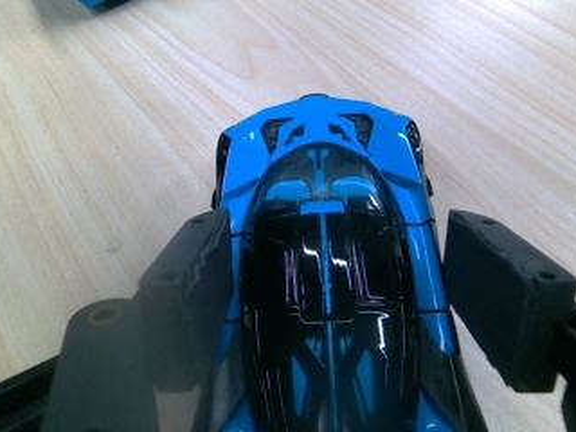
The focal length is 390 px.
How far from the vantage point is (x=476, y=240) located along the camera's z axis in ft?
0.257

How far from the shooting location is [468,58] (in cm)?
17.6

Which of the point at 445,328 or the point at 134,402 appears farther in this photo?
the point at 445,328

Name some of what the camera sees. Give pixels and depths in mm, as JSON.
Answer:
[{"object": "glossy blue toy car", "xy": [328, 270], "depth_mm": 92}]

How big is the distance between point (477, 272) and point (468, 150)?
0.087 meters

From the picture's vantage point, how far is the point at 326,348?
85 millimetres

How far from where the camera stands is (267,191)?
0.390 feet

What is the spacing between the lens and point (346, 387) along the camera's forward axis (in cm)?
8.3

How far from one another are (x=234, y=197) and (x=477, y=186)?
3.51 inches

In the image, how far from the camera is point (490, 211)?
0.136 m

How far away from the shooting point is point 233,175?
0.124m

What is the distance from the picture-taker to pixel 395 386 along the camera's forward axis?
8.3cm

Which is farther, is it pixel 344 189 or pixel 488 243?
pixel 344 189

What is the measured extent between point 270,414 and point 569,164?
140mm

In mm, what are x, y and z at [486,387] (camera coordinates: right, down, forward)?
(57, 49, 108)

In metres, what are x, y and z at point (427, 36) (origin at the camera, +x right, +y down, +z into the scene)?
(0.067, -0.086, 0.185)

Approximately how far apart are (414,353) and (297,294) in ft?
0.097

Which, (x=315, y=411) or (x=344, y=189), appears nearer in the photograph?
(x=315, y=411)
